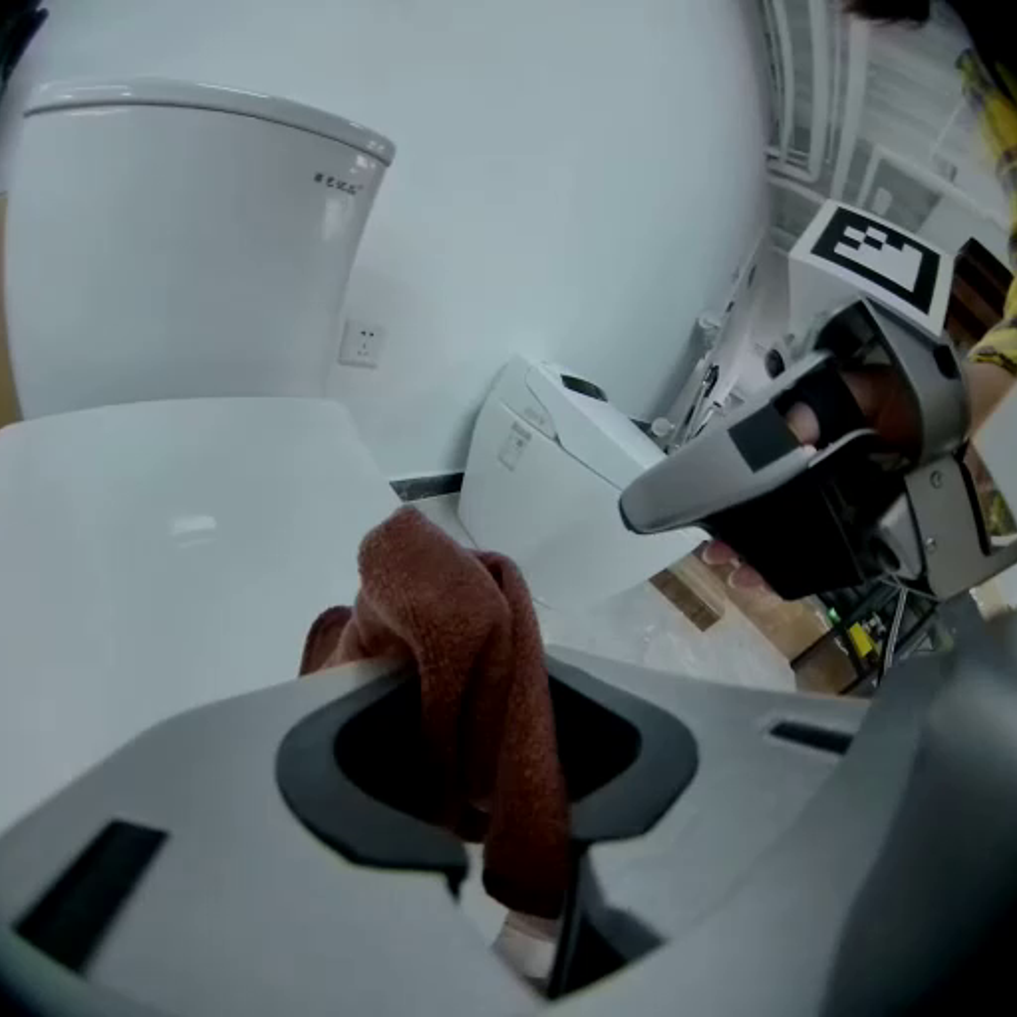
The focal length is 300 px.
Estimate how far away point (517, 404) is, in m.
0.682
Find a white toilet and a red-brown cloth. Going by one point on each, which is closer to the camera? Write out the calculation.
White toilet: pixel (553, 457), depth ≈ 63.2 cm
Red-brown cloth: pixel (447, 604), depth ≈ 7.9 cm
Comparison: 7.9 < 63.2
Closer: red-brown cloth
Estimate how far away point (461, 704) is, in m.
0.074
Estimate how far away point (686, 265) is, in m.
1.065
